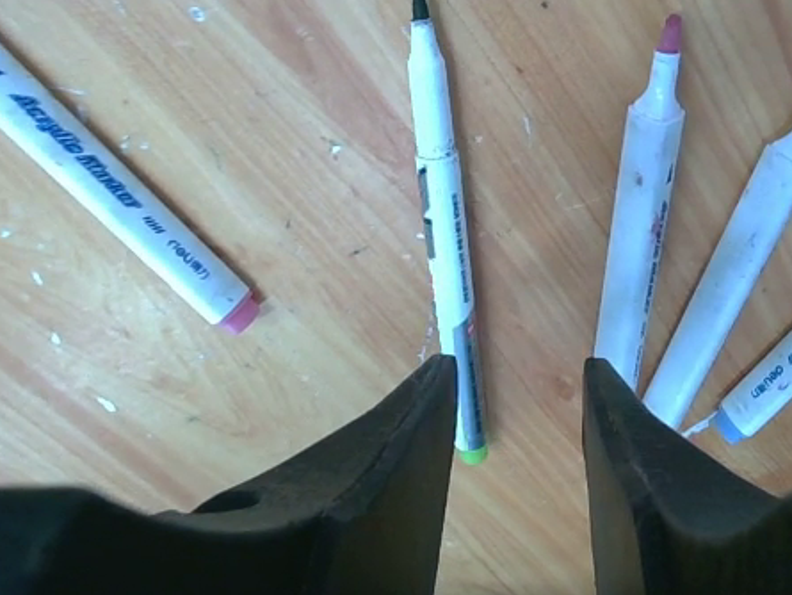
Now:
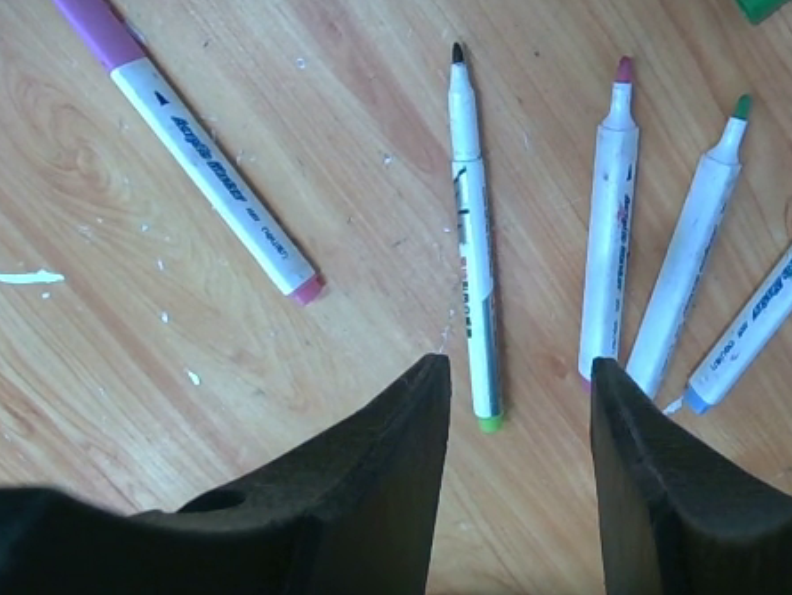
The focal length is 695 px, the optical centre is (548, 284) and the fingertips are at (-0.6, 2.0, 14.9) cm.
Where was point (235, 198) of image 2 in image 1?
[124, 205]
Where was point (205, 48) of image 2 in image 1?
out of view
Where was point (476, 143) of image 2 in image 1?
[447, 133]
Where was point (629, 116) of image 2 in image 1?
[673, 99]
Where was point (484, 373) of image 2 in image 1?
[467, 402]
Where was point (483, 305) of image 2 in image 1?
[458, 332]
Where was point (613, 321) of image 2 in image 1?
[637, 348]
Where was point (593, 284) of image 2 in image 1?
[614, 307]
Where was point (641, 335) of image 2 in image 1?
[668, 358]
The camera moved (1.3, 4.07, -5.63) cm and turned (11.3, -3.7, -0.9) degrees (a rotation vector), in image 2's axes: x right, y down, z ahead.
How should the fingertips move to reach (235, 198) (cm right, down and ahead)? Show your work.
Match in image 1: (124, 205)
Lens distortion: small
Without the rotation = (124, 205) rotated by (-11.3, 3.7, 0.9) degrees = (185, 337)
Parallax in y = 337 - 198 = 139 px
Pixels from centre = 337 - 284 = 53 px
Depth = (focal length × move down - pixels from centre × move ahead) / parallax = (695 × 4.07 - 53 × (-5.63)) / 139 = (2828.65 - (-298.39)) / 139 = 3127.04 / 139 = 22.5 cm
Right of the camera = (x - centre x) × depth / focal length = (235 - 548) × 22.5 / 695 = -10.1 cm
Down from the camera = (y - centre y) × depth / focal length = (198 - 284) × 22.5 / 695 = -2.8 cm
Offset = (right, down, depth) - fingertips = (-10.1, -2.8, 22.5) - (-0.6, 2.0, 14.9) = (-9.5, -4.8, 7.6) cm
Between the fingers? no
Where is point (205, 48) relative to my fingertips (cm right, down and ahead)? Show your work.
Match in image 1: out of view, so can't triangulate
Estimated depth ≈ 21.7 cm
Right of the camera = (x - centre x) × depth / focal length = (205 - 548) × 21.7 / 695 = -10.7 cm
Down from the camera = (y - centre y) × depth / focal length = (48 - 284) × 21.7 / 695 = -7.4 cm
Offset = (right, down, depth) - fingertips = (-10.7, -7.4, 21.7) - (-0.6, 2.0, 14.9) = (-10.1, -9.4, 6.8) cm
Between the fingers? no
